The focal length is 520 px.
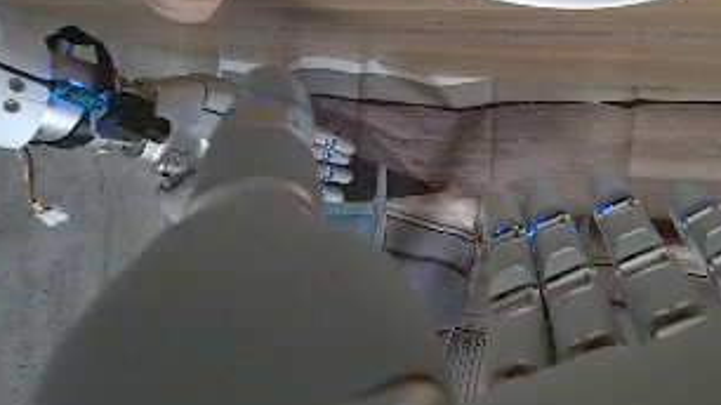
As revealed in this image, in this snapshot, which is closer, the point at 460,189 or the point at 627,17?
the point at 627,17

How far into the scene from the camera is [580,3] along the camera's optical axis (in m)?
0.246

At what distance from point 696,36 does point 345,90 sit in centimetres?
55.7

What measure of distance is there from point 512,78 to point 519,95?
0.026 m

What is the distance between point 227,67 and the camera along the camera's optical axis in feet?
3.581

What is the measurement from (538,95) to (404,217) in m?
0.288

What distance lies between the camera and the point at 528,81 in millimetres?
803

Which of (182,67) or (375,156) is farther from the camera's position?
(182,67)

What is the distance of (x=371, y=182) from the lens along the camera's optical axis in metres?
0.878

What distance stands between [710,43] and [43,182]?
0.960 meters

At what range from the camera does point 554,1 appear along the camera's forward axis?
0.251 metres

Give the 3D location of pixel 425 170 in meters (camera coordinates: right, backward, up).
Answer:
(0.112, -0.881, 0.048)

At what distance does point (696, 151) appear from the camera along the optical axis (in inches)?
25.36

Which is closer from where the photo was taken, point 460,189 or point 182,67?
point 460,189

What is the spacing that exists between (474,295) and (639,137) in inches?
13.44

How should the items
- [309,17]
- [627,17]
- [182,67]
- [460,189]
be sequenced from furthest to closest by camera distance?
1. [182,67]
2. [460,189]
3. [309,17]
4. [627,17]

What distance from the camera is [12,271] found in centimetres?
93.9

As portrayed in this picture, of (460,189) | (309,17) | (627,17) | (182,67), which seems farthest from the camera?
(182,67)

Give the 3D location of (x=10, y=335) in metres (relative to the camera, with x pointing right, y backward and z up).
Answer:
(-0.500, -0.944, -0.188)

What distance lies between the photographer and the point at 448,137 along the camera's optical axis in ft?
2.885

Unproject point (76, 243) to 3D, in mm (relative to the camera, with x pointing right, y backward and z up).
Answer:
(-442, -1010, -67)

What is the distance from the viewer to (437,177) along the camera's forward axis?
0.872m

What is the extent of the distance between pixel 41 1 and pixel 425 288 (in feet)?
2.039
